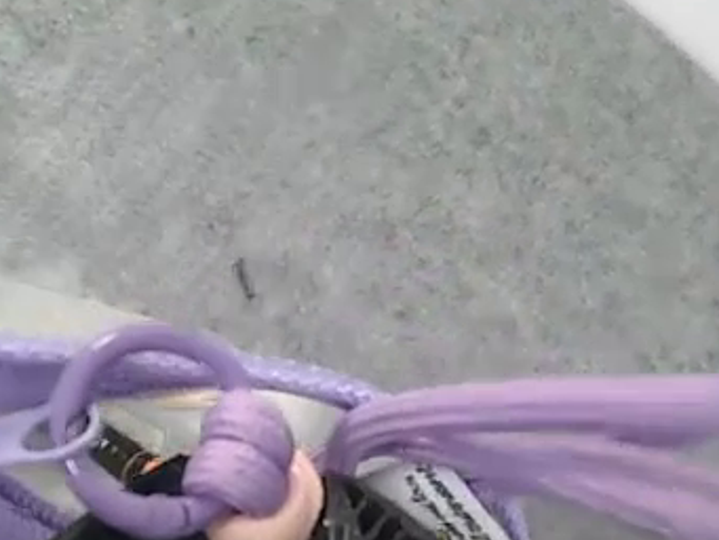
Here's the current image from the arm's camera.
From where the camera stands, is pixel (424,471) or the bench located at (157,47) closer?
It looks like pixel (424,471) is nearer.
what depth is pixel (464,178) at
About 39.4 cm.
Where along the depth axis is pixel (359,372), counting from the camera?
Approximately 34.7 cm.
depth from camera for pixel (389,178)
The camera is 38.5 cm from pixel (389,178).
